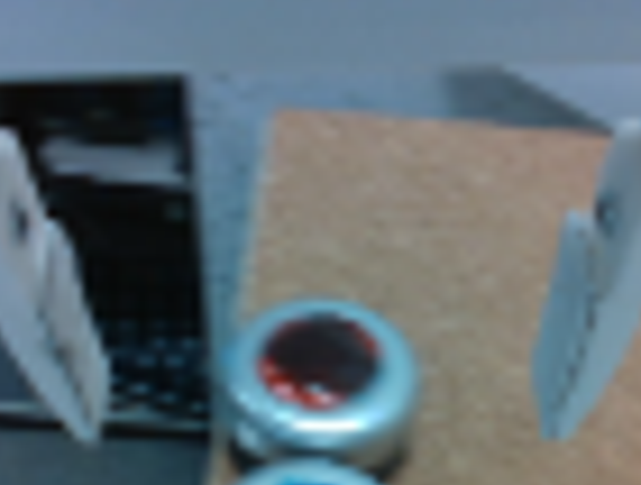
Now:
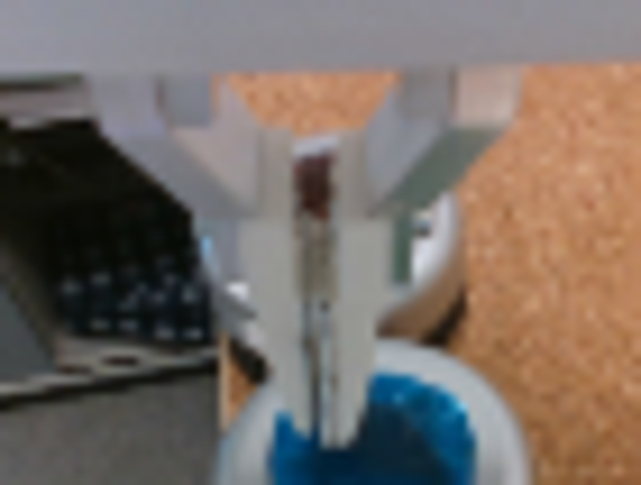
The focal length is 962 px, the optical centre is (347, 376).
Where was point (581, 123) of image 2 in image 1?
[530, 337]
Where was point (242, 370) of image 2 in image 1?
[232, 460]
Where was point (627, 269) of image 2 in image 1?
[534, 457]
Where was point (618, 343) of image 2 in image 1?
out of view
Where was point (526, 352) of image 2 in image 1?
out of view
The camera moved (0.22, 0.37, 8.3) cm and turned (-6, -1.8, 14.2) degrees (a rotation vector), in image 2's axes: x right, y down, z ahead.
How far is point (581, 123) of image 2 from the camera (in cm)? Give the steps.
Match in image 1: (530, 337)
Lens distortion: small
With the camera's turn undone = (530, 337) rotated by (6, 1.8, -14.2) degrees = (536, 187)
Disparity in y = 187 - 123 = 64 px
Pixels from centre = 187 - 376 = -189 px
Depth = (focal length · move down - pixels from centre · move ahead) / disparity = (962 · 0.37 - (-189) · 8.3) / 64 = (355.94 - (-1568.7)) / 64 = 1924.64 / 64 = 30.1 cm
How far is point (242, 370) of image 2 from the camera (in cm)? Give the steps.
Match in image 1: (232, 460)
Lens distortion: small
With the camera's turn undone = (232, 460) rotated by (6, 1.8, -14.2) degrees = (274, 382)
Disparity in x = 274 - 242 = 32 px
Pixels from centre = 274 - 347 = -73 px
Depth = (focal length · move right - pixels from centre · move ahead) / disparity = (962 · 0.22 - (-73) · 8.3) / 32 = (211.64 - (-605.9)) / 32 = 817.54 / 32 = 25.5 cm
